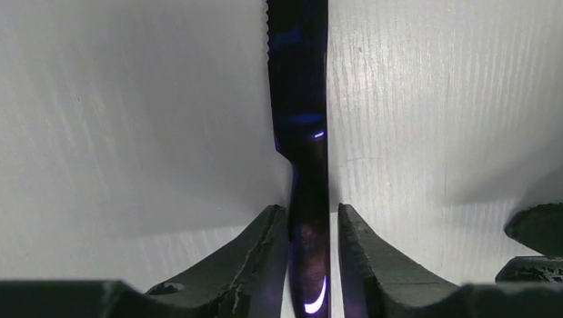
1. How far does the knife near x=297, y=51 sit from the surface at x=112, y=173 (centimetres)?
~7.7 cm.
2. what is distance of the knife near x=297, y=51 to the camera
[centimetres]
~12.8 cm.
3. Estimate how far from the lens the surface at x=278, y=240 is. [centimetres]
~12.0 cm.
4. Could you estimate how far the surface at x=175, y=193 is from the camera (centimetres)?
~14.8 cm.
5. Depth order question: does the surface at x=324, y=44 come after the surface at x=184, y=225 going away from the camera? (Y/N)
N.
